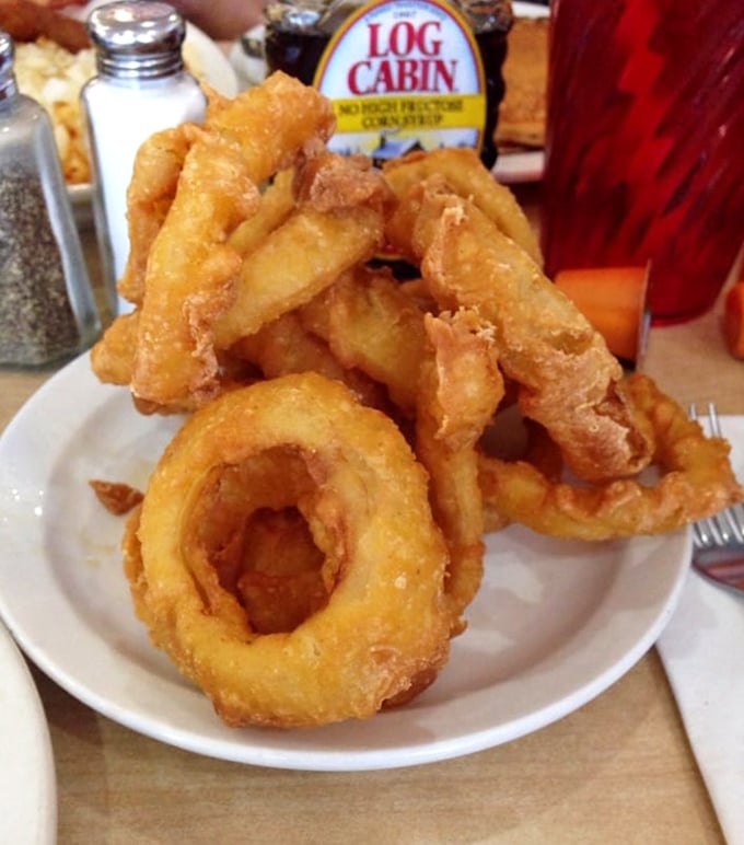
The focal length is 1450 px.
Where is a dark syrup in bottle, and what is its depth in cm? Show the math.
Position in the image: (315, 42)
Opposite edges: (265, 44), (503, 90)
Size in the image = √((503 − 265)² + (90 − 44)²) = 242 px
True size ≈ 8.5 cm
Distance from the camera = focal length × true size ÷ size in the image = 1450 × 8.5 ÷ 242 = 50.9 cm
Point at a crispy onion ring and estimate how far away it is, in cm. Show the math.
Position in the image: (351, 541)
Opposite edges: (256, 386), (335, 718)
Size in the image = √((335 − 256)² + (718 − 386)²) = 341 px
True size ≈ 8.7 cm
Distance from the camera = focal length × true size ÷ size in the image = 1450 × 8.7 ÷ 341 = 37.0 cm
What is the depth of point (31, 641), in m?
0.38
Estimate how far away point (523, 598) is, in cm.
41.4
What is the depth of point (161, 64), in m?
0.48
